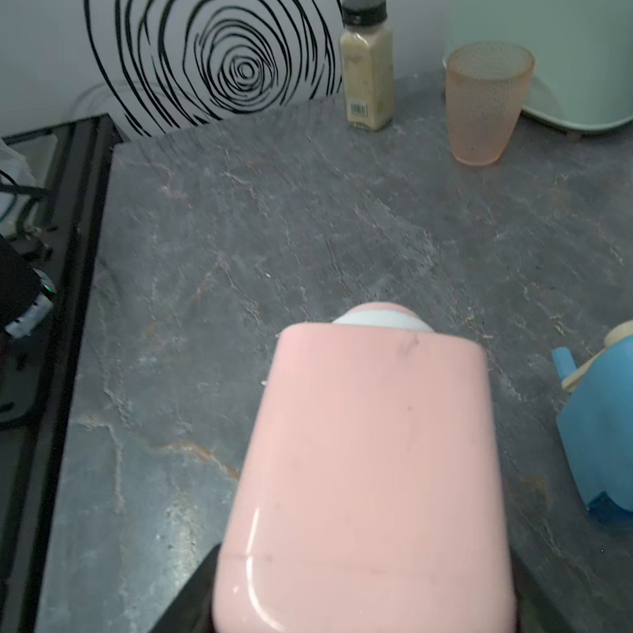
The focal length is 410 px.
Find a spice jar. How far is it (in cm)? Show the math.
Pixel: (365, 43)
Opposite edges: (342, 62), (392, 61)
Apparent span = sqrt((392 - 342)^2 + (62 - 61)^2) = 50 px
Actual span ≈ 5.0 cm
Distance = focal length * actual span / apparent span = 410 * 5.0 / 50 = 41.0 cm
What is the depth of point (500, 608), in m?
0.07
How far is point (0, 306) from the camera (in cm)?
29.3
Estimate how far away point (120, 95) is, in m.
0.52
